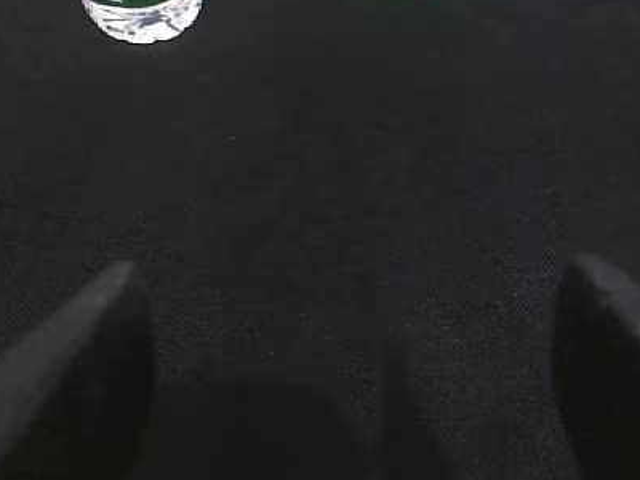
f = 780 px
How much distance separates the camera from the surface at (x=140, y=200)?
32.2 centimeters from the camera.
Can you tell me whether the surface at (x=282, y=20) or the surface at (x=236, y=312) is closer to the camera?
The nearer one is the surface at (x=236, y=312).
Tell me how far into the scene the surface at (x=535, y=197) sits, measured from the camera.
The surface at (x=535, y=197) sits about 32.1 centimeters away.
How far off is the surface at (x=535, y=197) from the surface at (x=484, y=332)?
Straight line: 6.6 centimeters.
